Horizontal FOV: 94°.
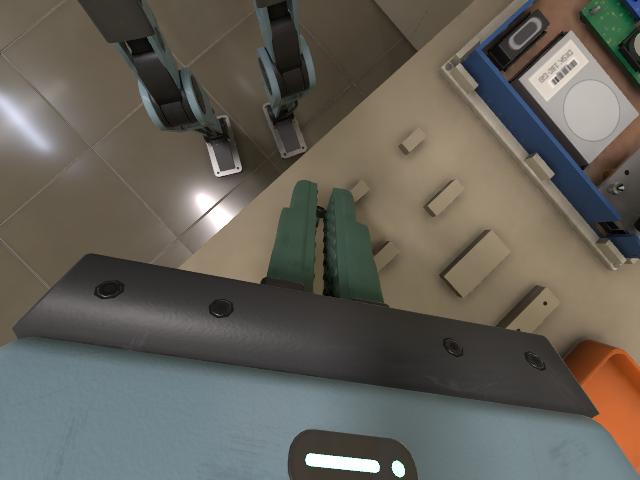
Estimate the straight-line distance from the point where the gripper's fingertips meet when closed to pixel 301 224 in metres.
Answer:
0.043

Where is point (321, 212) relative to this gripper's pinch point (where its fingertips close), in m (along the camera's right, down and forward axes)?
(0.000, 0.006, -0.003)

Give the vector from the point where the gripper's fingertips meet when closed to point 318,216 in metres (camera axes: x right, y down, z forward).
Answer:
(-0.001, 0.008, -0.003)

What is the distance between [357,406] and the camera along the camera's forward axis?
1.93 inches

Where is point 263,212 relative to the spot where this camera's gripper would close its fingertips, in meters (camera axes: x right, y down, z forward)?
(-0.039, 0.001, 0.053)

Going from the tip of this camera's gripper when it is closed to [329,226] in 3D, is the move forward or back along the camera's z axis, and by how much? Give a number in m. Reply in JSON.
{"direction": "back", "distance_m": 0.023}

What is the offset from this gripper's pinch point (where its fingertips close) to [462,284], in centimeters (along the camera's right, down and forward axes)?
(10.0, 5.1, 5.7)

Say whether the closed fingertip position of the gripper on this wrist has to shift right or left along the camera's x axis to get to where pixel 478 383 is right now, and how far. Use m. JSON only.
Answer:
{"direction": "right", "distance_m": 0.031}

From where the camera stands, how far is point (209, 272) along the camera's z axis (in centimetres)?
20.1

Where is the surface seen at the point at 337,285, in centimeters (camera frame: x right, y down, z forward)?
(0.6, 1.4, 9.4)

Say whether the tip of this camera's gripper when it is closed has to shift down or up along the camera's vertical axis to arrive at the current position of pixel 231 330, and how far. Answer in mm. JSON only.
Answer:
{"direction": "down", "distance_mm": 36}

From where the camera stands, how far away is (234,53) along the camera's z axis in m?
1.007

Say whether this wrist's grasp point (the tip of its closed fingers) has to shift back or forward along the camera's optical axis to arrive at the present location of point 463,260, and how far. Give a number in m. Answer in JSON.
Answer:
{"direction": "forward", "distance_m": 0.057}

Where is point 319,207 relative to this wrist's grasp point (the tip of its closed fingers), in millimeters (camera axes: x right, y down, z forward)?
(-1, 3, 3)

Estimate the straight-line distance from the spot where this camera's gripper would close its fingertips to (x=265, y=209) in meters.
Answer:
0.065

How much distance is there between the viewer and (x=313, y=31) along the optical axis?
3.383ft

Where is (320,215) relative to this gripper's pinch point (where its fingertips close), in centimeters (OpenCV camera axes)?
(0.0, 0.7, -0.3)
